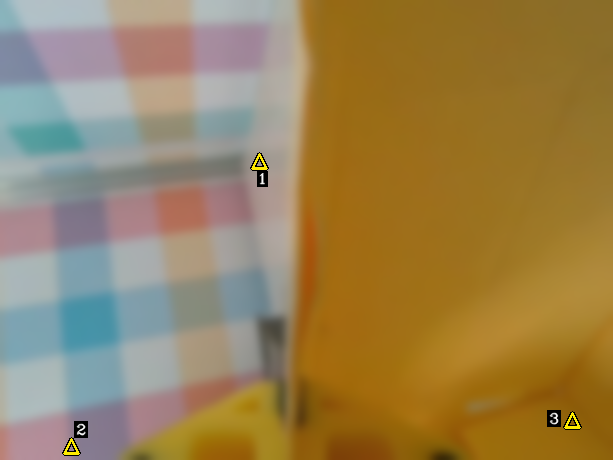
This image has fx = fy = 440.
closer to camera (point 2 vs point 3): Point 3.
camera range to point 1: 24.8 inches.
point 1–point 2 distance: 20.1 inches.
